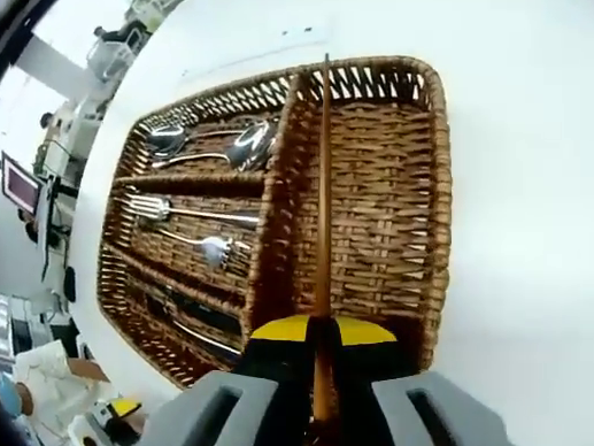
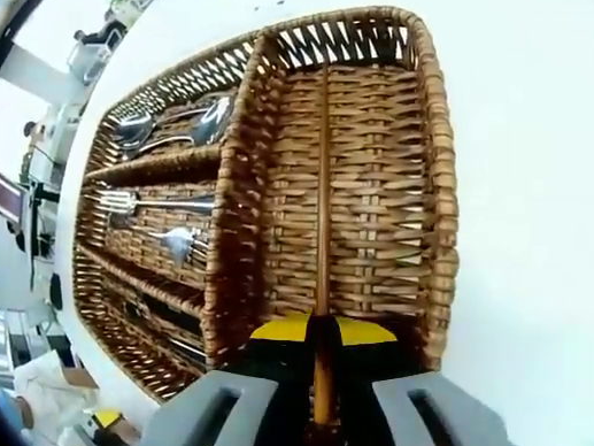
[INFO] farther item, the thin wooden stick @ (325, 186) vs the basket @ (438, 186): The thin wooden stick
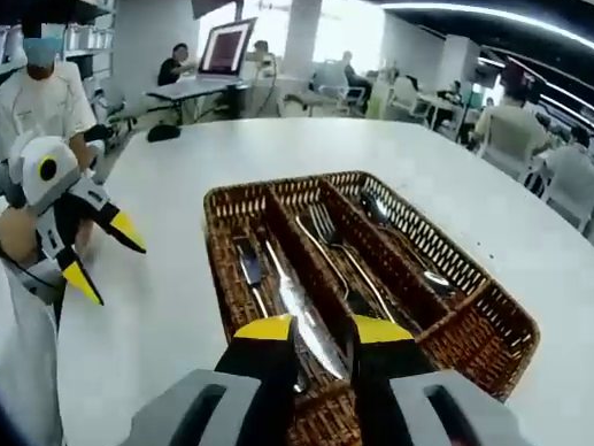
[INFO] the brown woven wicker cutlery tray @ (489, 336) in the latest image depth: 184 millimeters
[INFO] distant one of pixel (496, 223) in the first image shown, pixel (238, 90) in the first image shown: Pixel (238, 90) in the first image shown
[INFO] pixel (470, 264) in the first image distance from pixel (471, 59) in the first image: 186 millimeters
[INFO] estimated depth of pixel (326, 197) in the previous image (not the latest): 127 millimeters
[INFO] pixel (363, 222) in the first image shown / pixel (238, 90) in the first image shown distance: 145 millimeters
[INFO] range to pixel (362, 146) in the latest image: 623 millimeters
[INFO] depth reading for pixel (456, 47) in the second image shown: 117 millimeters
